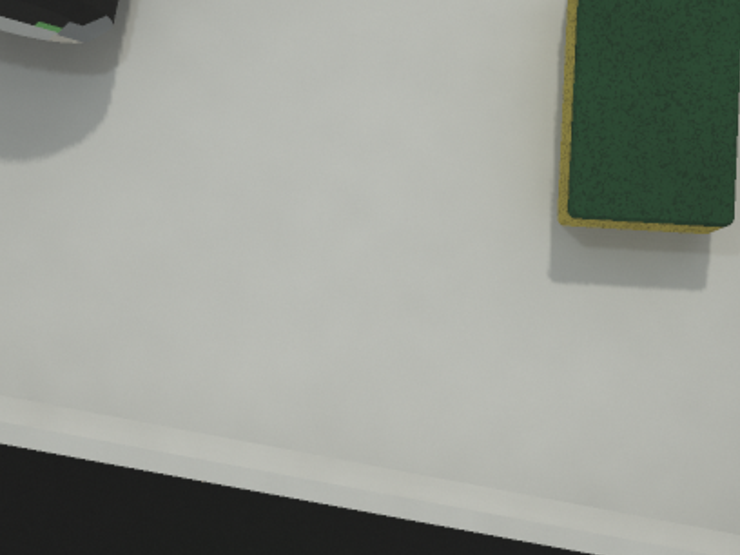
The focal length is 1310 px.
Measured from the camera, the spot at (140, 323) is 20.2 inches away.
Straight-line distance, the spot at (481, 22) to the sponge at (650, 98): 3.1 inches.
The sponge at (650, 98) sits 19.4 inches from the camera.
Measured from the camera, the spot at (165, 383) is 20.2 inches away.
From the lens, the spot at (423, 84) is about 20.6 inches away.
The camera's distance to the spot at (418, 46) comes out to 20.6 inches.
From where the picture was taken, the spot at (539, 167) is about 20.5 inches away.
